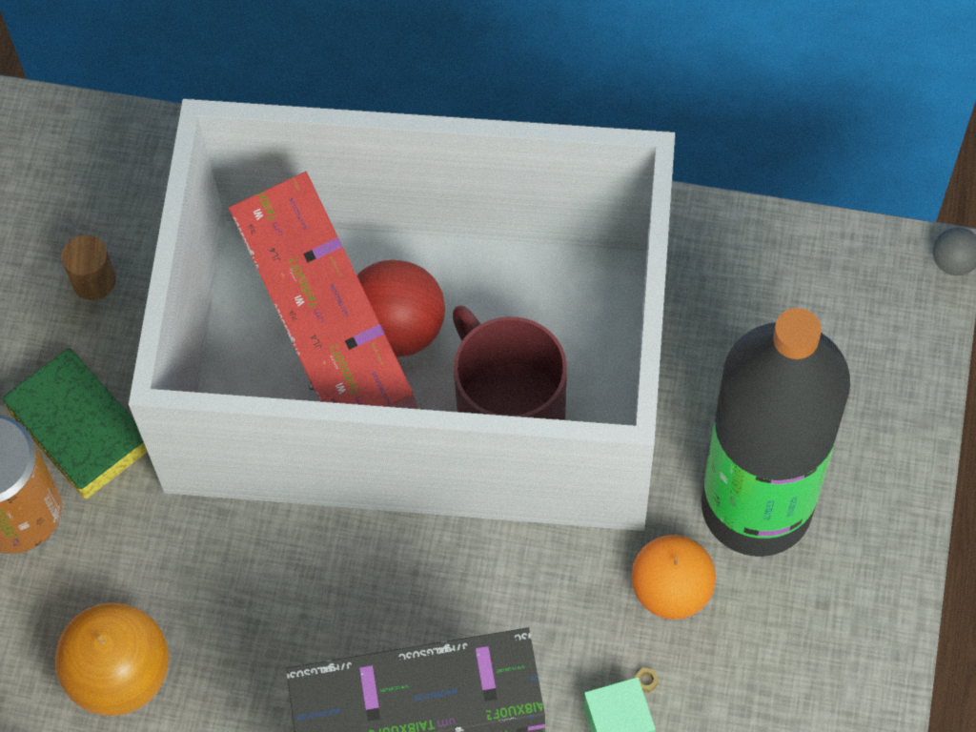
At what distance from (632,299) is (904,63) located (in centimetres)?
53.5

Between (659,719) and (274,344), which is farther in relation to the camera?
(274,344)

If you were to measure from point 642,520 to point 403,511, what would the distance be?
188 mm

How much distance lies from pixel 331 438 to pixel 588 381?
0.257 metres

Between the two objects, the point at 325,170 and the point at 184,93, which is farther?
the point at 184,93

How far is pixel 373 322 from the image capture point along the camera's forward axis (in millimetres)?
1671

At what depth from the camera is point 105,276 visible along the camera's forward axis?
1820 mm

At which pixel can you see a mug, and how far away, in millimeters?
(508, 368), 1799 millimeters

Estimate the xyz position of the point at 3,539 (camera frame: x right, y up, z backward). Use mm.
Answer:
(-373, -134, -1715)

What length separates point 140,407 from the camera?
1.615m

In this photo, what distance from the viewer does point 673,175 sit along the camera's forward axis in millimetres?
2482

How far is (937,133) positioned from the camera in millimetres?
2303

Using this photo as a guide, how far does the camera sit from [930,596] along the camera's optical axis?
1715 millimetres

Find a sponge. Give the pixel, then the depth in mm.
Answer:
(76,422), 1765 mm

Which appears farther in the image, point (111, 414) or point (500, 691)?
point (111, 414)

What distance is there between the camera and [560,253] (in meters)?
1.847

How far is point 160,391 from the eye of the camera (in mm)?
1616

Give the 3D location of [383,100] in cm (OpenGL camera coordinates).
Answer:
(-11.5, 29.3, -245.7)

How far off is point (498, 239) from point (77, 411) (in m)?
0.373
